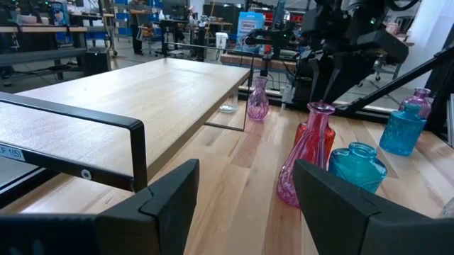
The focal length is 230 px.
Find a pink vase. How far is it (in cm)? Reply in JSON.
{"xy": [309, 151], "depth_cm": 29.9}
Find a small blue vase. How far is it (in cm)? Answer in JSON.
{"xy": [406, 125], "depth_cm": 48.8}
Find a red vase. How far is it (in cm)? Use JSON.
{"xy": [328, 146], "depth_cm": 31.0}
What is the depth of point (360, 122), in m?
0.665
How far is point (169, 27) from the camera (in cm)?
506.5
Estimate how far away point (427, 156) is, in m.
0.501
